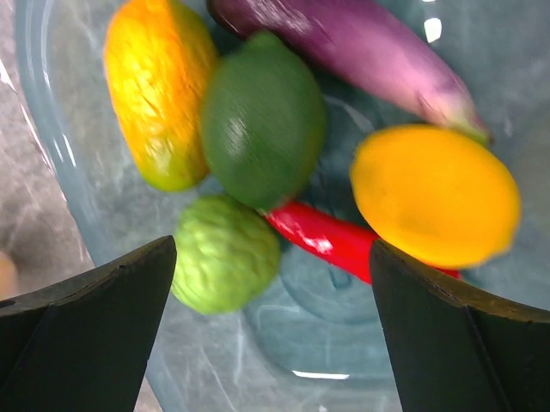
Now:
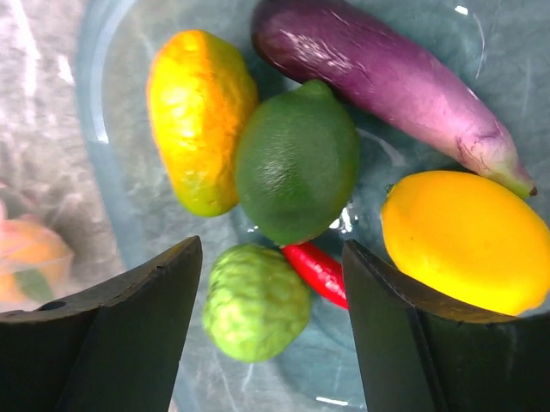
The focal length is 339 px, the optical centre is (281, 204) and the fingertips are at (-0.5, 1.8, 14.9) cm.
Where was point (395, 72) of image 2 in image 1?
[353, 28]
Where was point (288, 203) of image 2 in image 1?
[257, 161]
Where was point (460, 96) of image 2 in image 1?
[417, 50]
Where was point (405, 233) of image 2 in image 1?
[376, 190]
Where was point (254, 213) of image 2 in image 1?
[225, 177]
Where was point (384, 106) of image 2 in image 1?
[345, 64]
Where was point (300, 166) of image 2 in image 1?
[265, 120]
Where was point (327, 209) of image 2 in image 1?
[296, 164]
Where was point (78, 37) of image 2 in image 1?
[12, 35]
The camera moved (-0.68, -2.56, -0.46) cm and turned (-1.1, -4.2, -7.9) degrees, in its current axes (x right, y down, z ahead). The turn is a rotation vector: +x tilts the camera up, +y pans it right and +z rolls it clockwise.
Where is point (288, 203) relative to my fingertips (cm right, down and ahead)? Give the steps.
In image 1: (257, 161)
Lens distortion: small
With the camera's turn undone = (257, 161) rotated by (1.1, 4.2, 7.9) degrees = (288, 153)
Shift in y = 153 - 203 = -50 px
Pixels from centre = 153 - 204 = -51 px
Depth = (focal length * move down - pixels from centre * move ahead) / shift = (339 * (-2.56) - (-51) * (-0.46)) / (-50) = (-867.84 - 23.46) / (-50) = -891.3 / (-50) = 17.8 cm
Right of the camera = (x - centre x) * depth / focal length = (288 - 281) * 17.8 / 339 = 0.4 cm
Down from the camera = (y - centre y) * depth / focal length = (203 - 204) * 17.8 / 339 = -0.1 cm
From the fingertips = (right, down, depth) - fingertips = (0.4, -0.1, 17.8) - (-0.5, 1.8, 14.9) = (0.9, -1.9, 2.9) cm
Between the fingers? no
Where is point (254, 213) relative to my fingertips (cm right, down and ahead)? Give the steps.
In image 1: (225, 177)
Lens distortion: small
With the camera's turn undone = (225, 177) rotated by (1.1, 4.2, 7.9) degrees = (255, 165)
Shift in y = 165 - 213 = -48 px
Pixels from centre = 165 - 204 = -39 px
Depth = (focal length * move down - pixels from centre * move ahead) / shift = (339 * (-2.56) - (-39) * (-0.46)) / (-48) = (-867.84 - 17.94) / (-48) = -885.78 / (-48) = 18.5 cm
Right of the camera = (x - centre x) * depth / focal length = (254 - 281) * 18.5 / 339 = -1.5 cm
Down from the camera = (y - centre y) * depth / focal length = (213 - 204) * 18.5 / 339 = 0.5 cm
From the fingertips = (right, down, depth) - fingertips = (-1.5, 0.5, 18.5) - (-0.5, 1.8, 14.9) = (-1.0, -1.3, 3.6) cm
Between the fingers? no
